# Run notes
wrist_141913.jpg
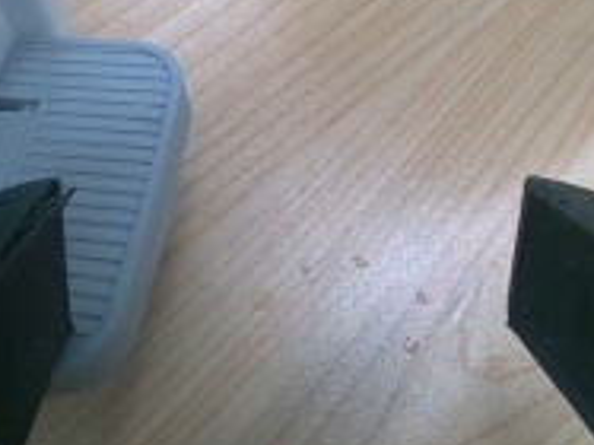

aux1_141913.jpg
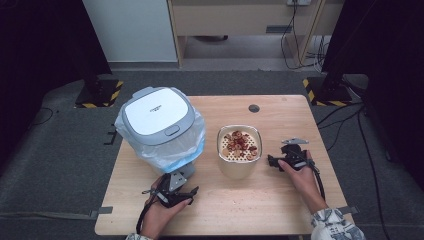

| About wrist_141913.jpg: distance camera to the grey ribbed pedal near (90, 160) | 12.2 cm |
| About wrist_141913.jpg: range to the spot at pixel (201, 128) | 15.9 cm |
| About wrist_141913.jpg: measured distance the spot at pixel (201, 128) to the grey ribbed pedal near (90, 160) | 4.2 cm |
